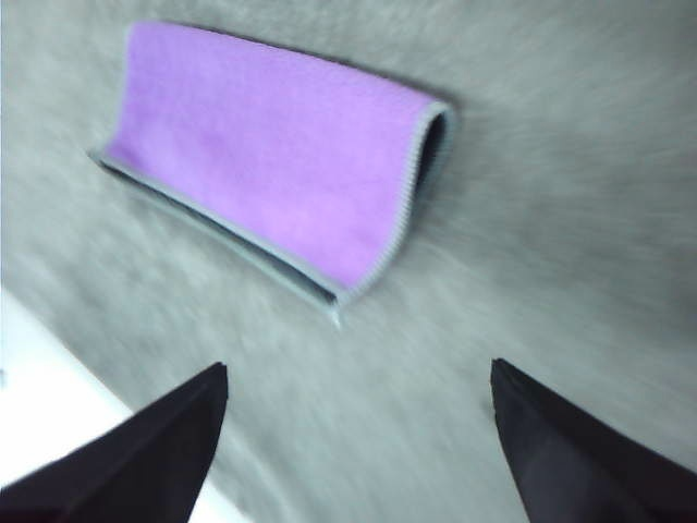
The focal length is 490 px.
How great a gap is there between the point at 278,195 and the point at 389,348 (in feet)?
0.34

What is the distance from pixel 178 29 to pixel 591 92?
0.26 meters

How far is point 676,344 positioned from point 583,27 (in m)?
0.13

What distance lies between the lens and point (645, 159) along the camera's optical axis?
0.606ft

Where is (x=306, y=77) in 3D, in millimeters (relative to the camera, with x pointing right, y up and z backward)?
(-27, 95, -256)

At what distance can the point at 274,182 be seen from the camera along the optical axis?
0.27 meters

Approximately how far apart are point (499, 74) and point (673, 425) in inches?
6.07

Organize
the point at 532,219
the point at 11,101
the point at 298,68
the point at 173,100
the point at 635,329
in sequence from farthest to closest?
the point at 11,101 → the point at 173,100 → the point at 298,68 → the point at 532,219 → the point at 635,329

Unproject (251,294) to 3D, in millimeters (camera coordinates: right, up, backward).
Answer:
(-63, -21, -291)

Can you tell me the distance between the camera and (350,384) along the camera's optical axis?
0.25m

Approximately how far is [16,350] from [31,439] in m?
0.08

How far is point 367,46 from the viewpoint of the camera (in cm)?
25.7

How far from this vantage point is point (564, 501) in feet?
0.29

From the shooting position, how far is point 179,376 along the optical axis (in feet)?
1.05

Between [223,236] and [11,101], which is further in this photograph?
[11,101]

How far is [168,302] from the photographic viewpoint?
33.0cm

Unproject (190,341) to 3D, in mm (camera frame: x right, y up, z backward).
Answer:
(-107, -52, -316)

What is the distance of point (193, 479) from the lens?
0.339 feet

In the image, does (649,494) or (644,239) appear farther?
(644,239)

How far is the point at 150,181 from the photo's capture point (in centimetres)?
33.2

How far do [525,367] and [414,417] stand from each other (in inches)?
2.24

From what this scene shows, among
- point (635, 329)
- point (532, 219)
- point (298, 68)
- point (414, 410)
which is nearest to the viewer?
point (635, 329)

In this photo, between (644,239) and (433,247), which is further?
(433,247)
